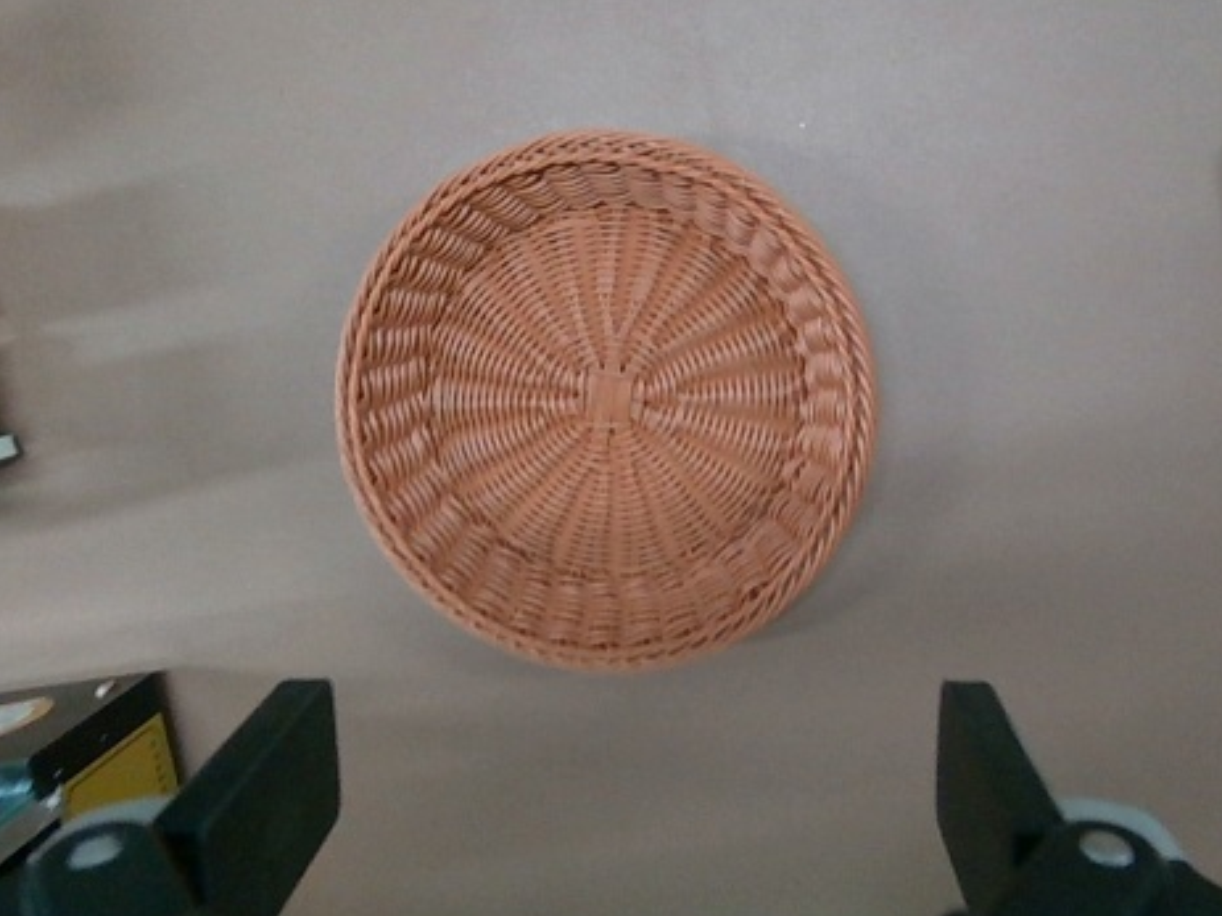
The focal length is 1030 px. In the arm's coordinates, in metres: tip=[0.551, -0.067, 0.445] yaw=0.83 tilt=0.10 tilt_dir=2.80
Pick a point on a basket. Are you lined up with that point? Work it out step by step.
Basket: at (605, 397)
Going straight down, the gripper lands at: (728, 409)
Offset right in the picture ~ -0.070 m
Offset up in the picture ~ 0.007 m
Picture right, in the arm's axes = (cos(yaw), sin(yaw)) = (cos(0.83), sin(0.83)) = (0.675, 0.738)
Picture up, in the arm's axes = (-sin(yaw), cos(yaw)) = (-0.738, 0.675)
Move = offset right * picture right + offset up * picture up = -0.070 * (0.675, 0.738) + 0.007 * (-0.738, 0.675) = (-0.052, -0.047) m
Target = tip + move = (0.551, -0.067) + (-0.052, -0.047) = (0.499, -0.114) m
Distance to move = sqrt((-0.052)**2 + (-0.047)**2) = 0.070 m
Lined up (within 0.02 m)? 0.070 >= 0.02, so no
